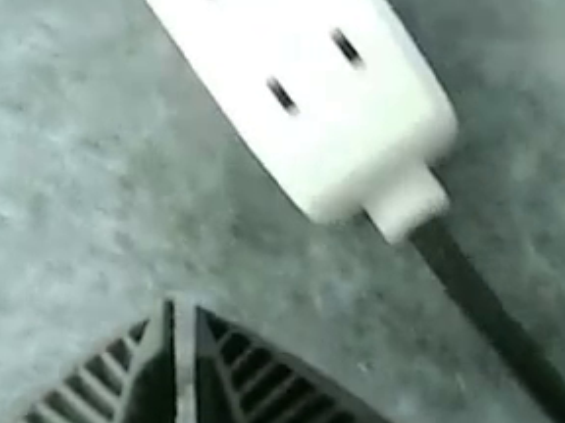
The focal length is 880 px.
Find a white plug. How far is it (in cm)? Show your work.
Position in the image: (299, 47)
Edges: (234, 124), (391, 9)
Apparent span = sqrt((391 - 234)^2 + (124 - 9)^2) = 195 px
Real span: about 2.9 cm
Distance = focal length * real span / apparent span = 880 * 2.9 / 195 = 13.1 cm
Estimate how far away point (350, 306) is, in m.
0.150
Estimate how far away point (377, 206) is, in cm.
13.7
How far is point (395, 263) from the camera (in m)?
0.149
